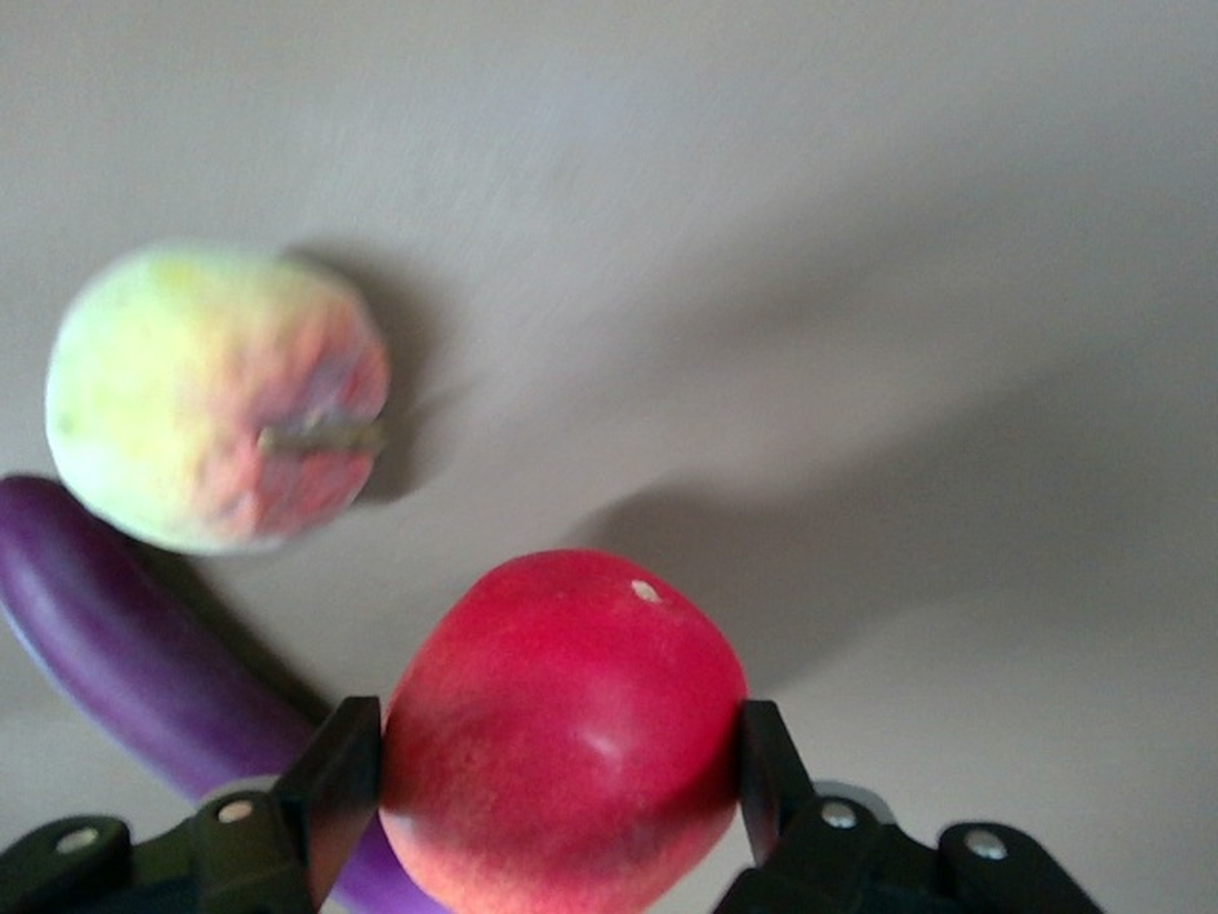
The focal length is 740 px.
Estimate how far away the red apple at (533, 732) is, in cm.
14.3
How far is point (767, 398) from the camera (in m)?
0.21
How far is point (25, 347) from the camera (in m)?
0.23
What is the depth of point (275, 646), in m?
0.25
